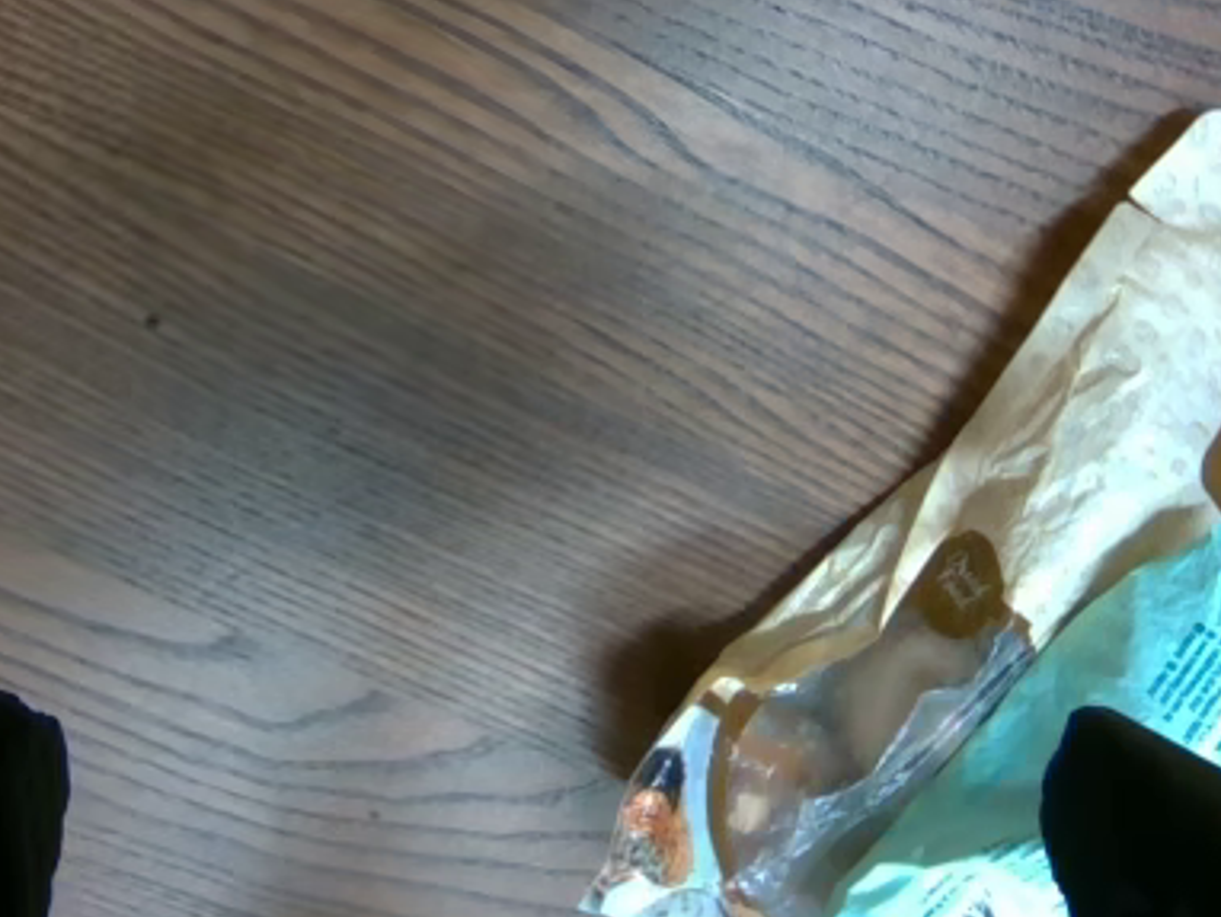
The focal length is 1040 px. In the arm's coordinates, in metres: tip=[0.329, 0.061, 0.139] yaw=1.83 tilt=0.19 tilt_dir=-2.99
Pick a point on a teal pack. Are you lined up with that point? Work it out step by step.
Teal pack: pixel (1190, 653)
Where the gripper would land: (525, 367)
Gap right in the picture ≈ 0.128 m
Gap up in the picture ≈ -0.043 m
Picture right, in the arm's axes = (cos(yaw), sin(yaw)) = (cos(1.83), sin(1.83)) = (-0.256, 0.967)
Picture up, in the arm's axes = (-sin(yaw), cos(yaw)) = (-0.967, -0.256)
Move = gap right × picture right + gap up × picture up = 0.128 × (-0.256, 0.967) + (-0.043) × (-0.967, -0.256) = (0.009, 0.135) m
New position = tip + move = (0.329, 0.061) + (0.009, 0.135) = (0.338, 0.196) m
Distance to move = √(0.009² + 0.135²) = 0.135 m
Lined up (within 0.02 m)? 0.135 ≥ 0.02, so no
